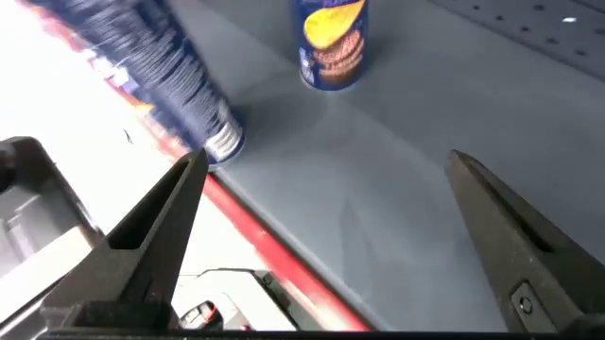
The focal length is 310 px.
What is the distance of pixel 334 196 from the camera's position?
26.4 cm

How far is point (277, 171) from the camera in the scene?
0.281 meters

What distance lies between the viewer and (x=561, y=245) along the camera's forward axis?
77 millimetres

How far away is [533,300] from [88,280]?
0.104 meters

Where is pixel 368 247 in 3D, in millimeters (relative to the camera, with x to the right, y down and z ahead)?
(54, 61, 244)

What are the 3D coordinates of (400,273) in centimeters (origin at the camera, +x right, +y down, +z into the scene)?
(7.6, 7.8, 23.4)

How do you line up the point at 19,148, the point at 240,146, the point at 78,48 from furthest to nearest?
1. the point at 19,148
2. the point at 240,146
3. the point at 78,48

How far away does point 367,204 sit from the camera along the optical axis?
25.8cm

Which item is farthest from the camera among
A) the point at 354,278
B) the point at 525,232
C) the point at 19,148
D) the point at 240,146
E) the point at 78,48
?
the point at 19,148

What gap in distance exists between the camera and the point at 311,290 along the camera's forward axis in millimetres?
244

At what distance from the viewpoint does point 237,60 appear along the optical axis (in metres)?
0.345

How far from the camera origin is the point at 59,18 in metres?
0.129

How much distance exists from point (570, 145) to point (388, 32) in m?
0.197

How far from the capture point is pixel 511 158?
26.0 cm

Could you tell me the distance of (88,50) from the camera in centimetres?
14.7

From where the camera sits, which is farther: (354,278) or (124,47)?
(354,278)

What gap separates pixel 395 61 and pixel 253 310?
87.5 centimetres

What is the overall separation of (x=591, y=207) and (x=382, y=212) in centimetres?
15.9

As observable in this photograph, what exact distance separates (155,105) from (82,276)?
14.3 centimetres

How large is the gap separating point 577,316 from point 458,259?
186 millimetres

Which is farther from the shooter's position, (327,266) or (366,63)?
(366,63)

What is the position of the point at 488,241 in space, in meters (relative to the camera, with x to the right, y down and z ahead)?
(0.058, 0.022, 0.096)
